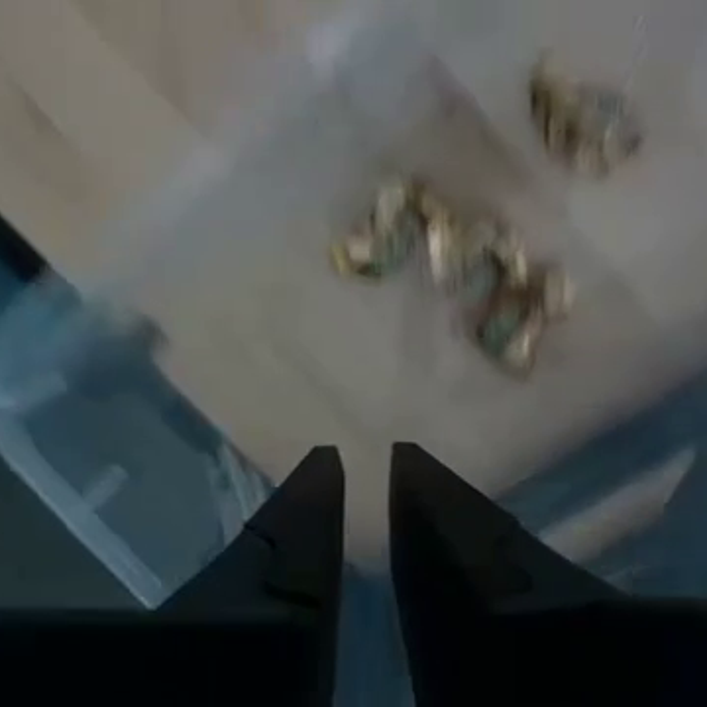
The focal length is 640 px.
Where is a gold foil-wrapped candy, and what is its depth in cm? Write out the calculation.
Position in the image: (582, 110)
Edges: (530, 103), (639, 148)
Span in pixels = √((639 - 530)² + (148 - 103)²) = 118 px
Physical span ≈ 4.5 cm
Depth = focal length × physical span / span in pixels = 640 × 4.5 / 118 = 24.4 cm
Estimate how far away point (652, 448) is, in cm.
28.9
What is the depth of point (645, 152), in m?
0.244
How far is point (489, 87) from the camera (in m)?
0.248
